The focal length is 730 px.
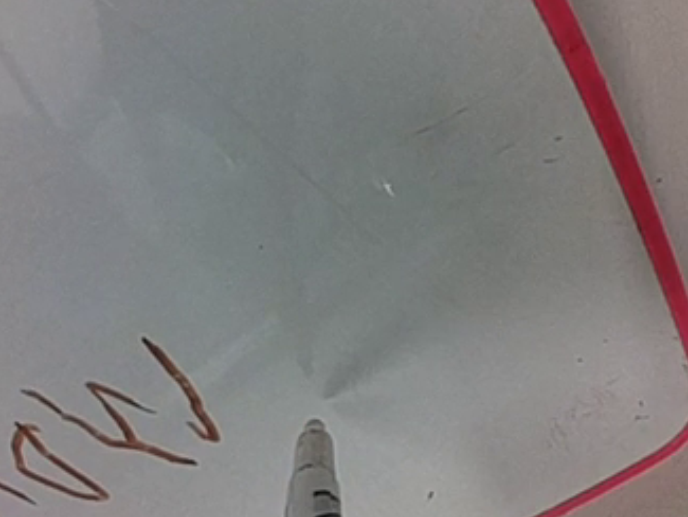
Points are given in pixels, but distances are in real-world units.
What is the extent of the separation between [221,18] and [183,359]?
0.079m

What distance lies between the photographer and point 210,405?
0.173 m

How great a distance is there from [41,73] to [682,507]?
0.231 meters

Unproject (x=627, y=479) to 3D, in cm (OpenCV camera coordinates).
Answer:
(9.2, 7.2, 21.8)

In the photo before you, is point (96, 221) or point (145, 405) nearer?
point (96, 221)

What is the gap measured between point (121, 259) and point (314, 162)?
0.045 meters

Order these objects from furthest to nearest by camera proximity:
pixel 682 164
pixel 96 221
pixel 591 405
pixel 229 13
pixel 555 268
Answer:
pixel 682 164 > pixel 591 405 > pixel 555 268 > pixel 96 221 > pixel 229 13

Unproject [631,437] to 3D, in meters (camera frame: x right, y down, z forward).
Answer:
(0.086, 0.054, 0.204)

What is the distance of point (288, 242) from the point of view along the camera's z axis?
147mm

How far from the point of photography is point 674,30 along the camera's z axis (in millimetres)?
305

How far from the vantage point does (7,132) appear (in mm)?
125

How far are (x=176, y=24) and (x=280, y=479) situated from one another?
0.126 meters

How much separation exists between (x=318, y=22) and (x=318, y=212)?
0.128 feet

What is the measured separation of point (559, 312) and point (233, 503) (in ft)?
0.339

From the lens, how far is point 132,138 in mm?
129

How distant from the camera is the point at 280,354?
165mm

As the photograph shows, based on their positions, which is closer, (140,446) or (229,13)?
(229,13)

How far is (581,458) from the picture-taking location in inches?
8.14

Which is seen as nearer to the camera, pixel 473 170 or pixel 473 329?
pixel 473 170

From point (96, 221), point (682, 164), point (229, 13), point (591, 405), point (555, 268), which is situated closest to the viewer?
point (229, 13)

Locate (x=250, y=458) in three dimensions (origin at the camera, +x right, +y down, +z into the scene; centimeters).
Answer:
(-2.4, 5.3, 18.6)

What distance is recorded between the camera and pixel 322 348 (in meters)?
0.166

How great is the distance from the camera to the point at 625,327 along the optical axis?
0.575 feet
